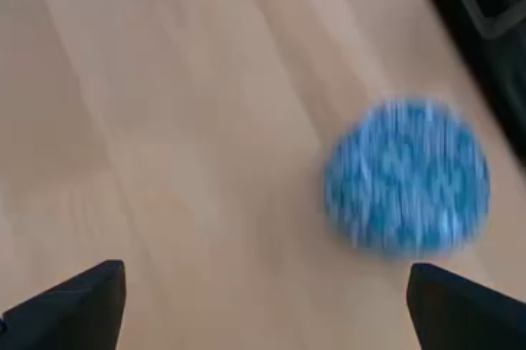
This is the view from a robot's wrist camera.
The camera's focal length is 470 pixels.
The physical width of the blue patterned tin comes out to 0.06 metres.
